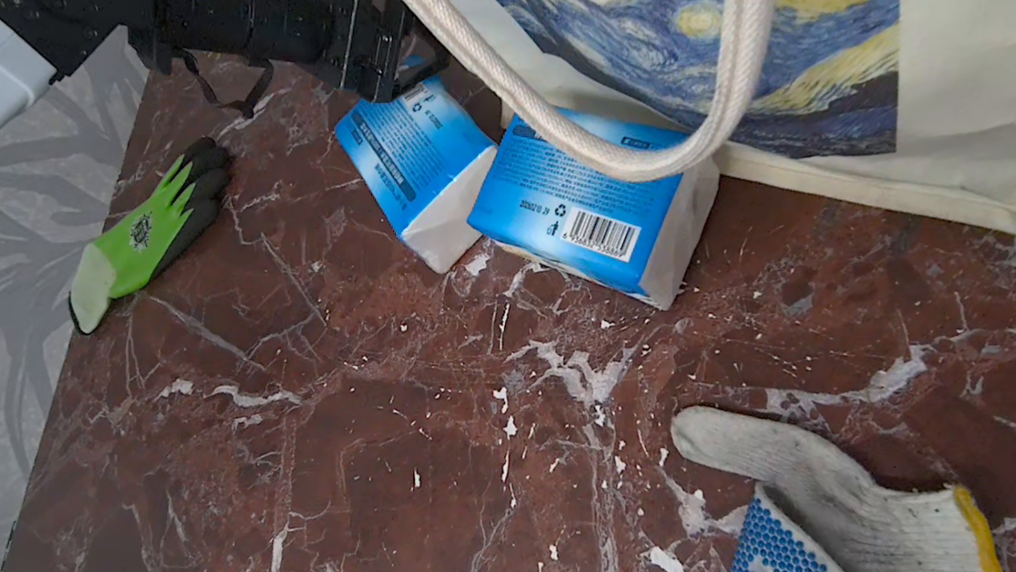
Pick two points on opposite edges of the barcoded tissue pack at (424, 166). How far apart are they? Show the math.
Real size ≈ 8.9 cm
Endpoints: (380, 206), (474, 124)
Apparent size = √((474 - 380)² + (206 - 124)²) = 125 px
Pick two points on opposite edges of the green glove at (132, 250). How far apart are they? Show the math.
Real size ≈ 24.9 cm
Endpoints: (70, 311), (229, 157)
Apparent size = √((229 - 70)² + (311 - 157)²) = 221 px
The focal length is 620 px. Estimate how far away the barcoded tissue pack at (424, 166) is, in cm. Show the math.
Depth = focal length × real size / apparent size = 620 × 8.9 / 125 = 44.1 cm
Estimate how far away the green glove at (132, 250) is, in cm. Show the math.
Depth = focal length × real size / apparent size = 620 × 24.9 / 221 = 69.9 cm
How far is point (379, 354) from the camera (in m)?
0.502
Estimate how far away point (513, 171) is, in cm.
40.1
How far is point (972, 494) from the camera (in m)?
0.308
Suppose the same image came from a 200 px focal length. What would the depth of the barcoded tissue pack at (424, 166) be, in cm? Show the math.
Depth = focal length × real size / apparent size = 200 × 8.9 / 125 = 14.2 cm
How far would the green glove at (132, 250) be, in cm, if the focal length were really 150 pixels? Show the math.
Depth = focal length × real size / apparent size = 150 × 24.9 / 221 = 16.9 cm
